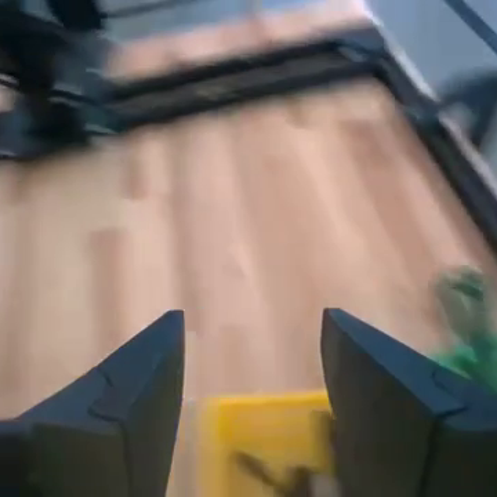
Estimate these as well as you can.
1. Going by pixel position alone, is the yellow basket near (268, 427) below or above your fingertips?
Below
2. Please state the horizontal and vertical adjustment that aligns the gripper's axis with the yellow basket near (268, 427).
Right by 2.3 cm, down by 14.4 cm
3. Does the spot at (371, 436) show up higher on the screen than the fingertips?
No
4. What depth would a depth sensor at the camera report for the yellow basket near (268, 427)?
27.7 cm
